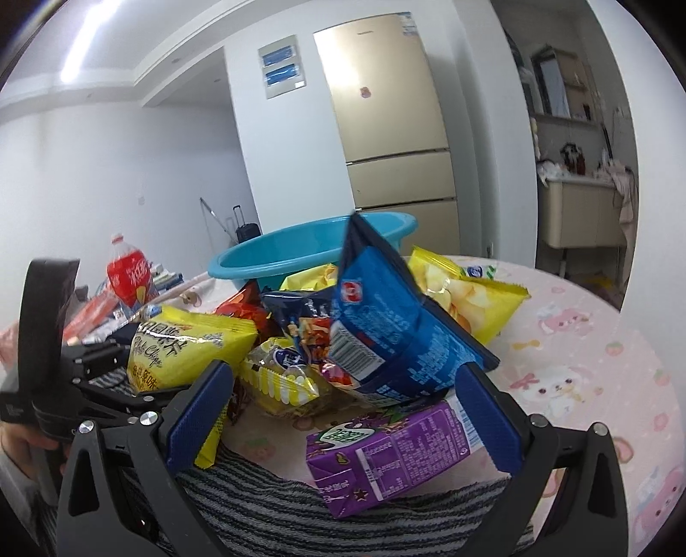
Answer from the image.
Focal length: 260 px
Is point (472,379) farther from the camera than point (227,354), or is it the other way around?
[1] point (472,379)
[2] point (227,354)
2

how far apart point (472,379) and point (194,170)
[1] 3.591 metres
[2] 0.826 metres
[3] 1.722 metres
1

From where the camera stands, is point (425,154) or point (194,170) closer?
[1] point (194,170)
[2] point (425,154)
2

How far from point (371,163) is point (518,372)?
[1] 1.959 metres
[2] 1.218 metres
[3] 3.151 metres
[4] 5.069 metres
2

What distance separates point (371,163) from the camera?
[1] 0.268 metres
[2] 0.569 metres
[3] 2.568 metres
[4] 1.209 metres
4

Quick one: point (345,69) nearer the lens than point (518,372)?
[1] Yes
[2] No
2

